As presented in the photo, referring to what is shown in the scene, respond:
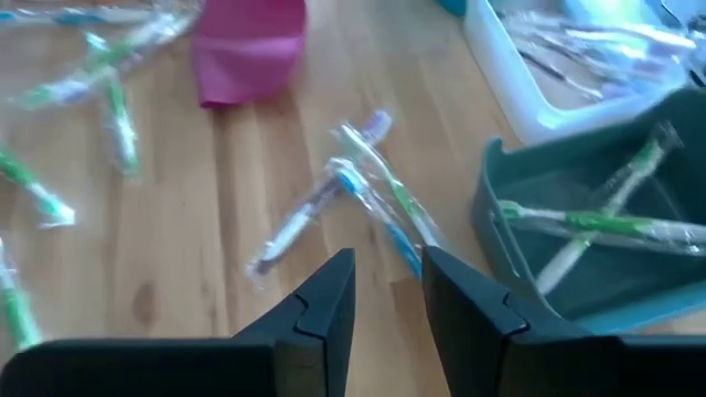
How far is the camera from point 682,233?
0.267m

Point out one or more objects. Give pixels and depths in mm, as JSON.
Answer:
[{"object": "grey bin", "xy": [624, 283], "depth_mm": 279}]

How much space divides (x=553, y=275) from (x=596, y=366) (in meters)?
0.269

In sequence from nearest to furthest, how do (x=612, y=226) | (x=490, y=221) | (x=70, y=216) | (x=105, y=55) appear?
1. (x=490, y=221)
2. (x=612, y=226)
3. (x=70, y=216)
4. (x=105, y=55)

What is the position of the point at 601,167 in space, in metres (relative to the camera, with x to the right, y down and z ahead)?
(0.217, -0.028, 0.319)

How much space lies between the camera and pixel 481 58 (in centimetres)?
37.3

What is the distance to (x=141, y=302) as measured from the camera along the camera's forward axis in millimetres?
285

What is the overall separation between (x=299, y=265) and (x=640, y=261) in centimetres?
27.6

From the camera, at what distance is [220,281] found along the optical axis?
0.959ft

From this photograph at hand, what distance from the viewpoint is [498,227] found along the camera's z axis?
24.6 centimetres

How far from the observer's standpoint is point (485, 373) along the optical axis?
6.5 cm

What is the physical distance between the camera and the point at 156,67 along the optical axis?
0.384 metres

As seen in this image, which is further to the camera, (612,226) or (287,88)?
(287,88)

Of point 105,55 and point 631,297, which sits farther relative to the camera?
point 105,55

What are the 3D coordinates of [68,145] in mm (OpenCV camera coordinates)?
(-284, -52, 344)

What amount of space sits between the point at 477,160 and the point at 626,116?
4.81 inches

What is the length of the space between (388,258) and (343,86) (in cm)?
18.7

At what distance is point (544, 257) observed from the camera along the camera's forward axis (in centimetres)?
28.7
